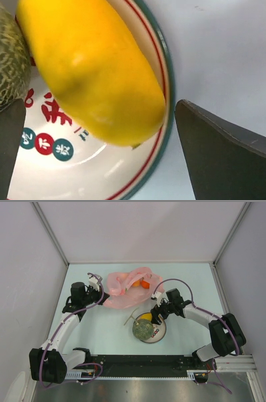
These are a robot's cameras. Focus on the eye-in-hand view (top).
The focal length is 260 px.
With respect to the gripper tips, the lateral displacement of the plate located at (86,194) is 0.4 in left.
